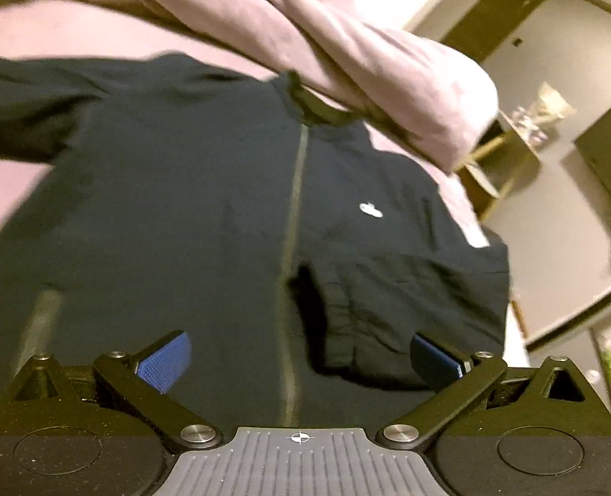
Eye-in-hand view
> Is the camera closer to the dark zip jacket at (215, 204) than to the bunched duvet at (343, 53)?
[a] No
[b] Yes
[b] Yes
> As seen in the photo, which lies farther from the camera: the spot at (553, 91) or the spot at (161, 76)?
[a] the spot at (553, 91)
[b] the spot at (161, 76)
[a] the spot at (553, 91)
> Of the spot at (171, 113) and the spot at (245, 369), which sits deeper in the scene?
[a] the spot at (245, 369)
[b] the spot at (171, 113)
[b] the spot at (171, 113)
